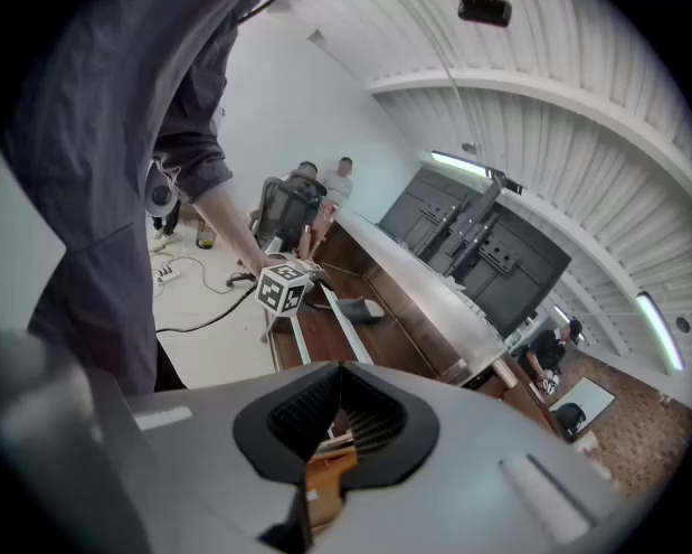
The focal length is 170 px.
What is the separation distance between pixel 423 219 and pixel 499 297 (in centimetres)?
67.3

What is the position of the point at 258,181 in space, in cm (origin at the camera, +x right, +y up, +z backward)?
(-130.1, 142.7, -216.5)

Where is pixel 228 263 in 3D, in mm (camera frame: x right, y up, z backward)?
(-1200, 137, -1518)

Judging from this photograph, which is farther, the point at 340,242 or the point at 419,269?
the point at 340,242

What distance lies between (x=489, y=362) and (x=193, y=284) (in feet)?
5.793

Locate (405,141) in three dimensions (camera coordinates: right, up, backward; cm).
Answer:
(115.9, 262.2, -267.1)

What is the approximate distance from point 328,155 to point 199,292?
2.594 metres

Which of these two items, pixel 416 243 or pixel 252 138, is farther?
pixel 252 138

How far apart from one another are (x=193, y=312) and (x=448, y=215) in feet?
6.091

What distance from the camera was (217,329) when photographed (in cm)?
98.9

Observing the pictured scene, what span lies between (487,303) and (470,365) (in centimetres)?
74.4

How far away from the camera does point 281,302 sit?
0.185m

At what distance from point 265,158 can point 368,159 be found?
67.88 inches

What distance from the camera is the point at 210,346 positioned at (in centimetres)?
88.0

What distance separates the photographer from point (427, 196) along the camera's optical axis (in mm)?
1052

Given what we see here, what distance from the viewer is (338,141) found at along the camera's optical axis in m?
2.288

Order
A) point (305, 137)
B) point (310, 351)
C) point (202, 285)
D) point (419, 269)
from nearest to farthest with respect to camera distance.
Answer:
point (419, 269) → point (310, 351) → point (202, 285) → point (305, 137)

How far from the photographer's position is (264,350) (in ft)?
3.552

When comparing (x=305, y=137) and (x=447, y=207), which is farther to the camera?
(x=305, y=137)

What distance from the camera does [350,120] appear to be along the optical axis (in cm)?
214.1

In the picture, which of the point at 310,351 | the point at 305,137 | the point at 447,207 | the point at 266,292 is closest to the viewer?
the point at 266,292

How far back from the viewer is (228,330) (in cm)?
103.6

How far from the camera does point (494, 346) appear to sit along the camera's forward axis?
265 millimetres
